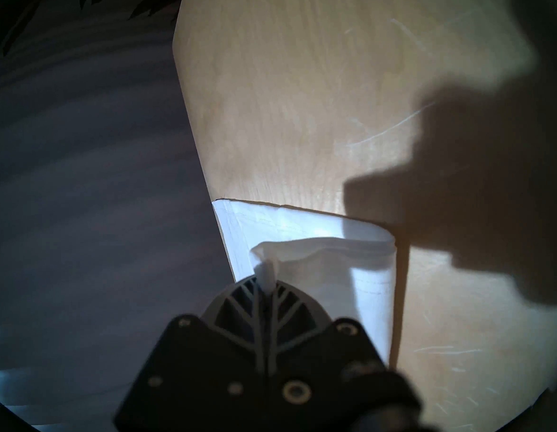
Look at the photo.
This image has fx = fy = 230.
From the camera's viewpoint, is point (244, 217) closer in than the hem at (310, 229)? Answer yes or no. No
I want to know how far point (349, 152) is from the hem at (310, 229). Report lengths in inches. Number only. 2.9
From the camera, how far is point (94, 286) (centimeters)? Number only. 79.0
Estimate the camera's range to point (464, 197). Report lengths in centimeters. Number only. 8.8
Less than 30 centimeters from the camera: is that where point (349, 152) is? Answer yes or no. Yes
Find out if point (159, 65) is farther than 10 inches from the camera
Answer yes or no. Yes
